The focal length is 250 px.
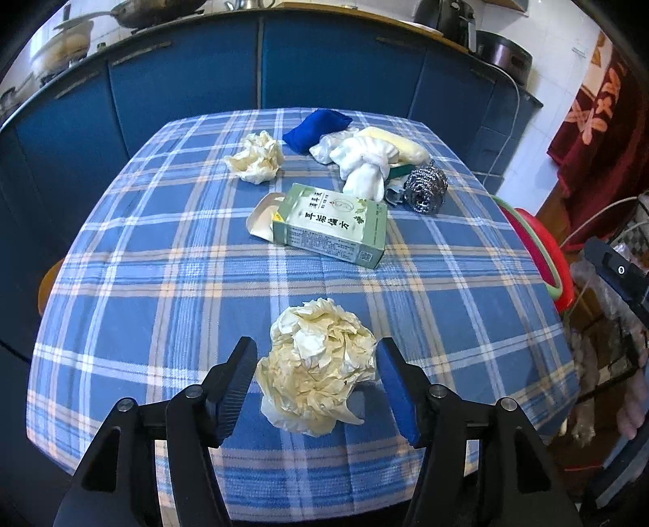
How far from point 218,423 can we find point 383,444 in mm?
104

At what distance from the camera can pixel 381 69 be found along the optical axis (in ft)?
1.64

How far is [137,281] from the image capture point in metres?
0.17

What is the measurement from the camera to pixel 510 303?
189 mm

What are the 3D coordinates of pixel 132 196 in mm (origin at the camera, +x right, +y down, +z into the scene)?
(-224, -98, 228)

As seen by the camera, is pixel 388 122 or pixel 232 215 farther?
pixel 388 122

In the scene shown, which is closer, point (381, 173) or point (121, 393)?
point (121, 393)

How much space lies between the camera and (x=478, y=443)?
11.9cm

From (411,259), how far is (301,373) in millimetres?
142

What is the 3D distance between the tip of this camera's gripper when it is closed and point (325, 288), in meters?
0.06

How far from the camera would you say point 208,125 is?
0.35 metres

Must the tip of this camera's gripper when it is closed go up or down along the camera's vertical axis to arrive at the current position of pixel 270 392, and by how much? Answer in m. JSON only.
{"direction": "down", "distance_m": 0.020}

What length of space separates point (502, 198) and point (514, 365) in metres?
1.36

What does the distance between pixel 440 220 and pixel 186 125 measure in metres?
0.45

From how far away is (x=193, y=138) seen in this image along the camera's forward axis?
0.32m

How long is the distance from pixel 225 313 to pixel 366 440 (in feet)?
0.40

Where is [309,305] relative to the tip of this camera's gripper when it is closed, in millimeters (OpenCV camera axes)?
(-4, -21, -7)

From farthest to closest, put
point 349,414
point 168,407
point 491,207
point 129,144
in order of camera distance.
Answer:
1. point 129,144
2. point 491,207
3. point 349,414
4. point 168,407

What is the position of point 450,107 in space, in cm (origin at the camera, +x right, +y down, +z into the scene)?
(45.6, -59.4, 63.6)

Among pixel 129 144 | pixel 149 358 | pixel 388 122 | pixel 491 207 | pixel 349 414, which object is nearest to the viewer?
pixel 349 414

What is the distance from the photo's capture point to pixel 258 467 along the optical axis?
0.11 metres

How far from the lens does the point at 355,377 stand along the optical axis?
0.11 m

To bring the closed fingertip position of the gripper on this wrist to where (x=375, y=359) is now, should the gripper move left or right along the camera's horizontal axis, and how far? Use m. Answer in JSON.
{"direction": "right", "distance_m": 0.027}

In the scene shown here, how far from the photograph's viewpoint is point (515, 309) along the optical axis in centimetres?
18.6

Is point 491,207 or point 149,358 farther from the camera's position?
point 491,207

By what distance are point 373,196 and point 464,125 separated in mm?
864

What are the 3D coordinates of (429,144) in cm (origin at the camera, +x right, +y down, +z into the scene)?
(19.6, -23.7, 36.9)
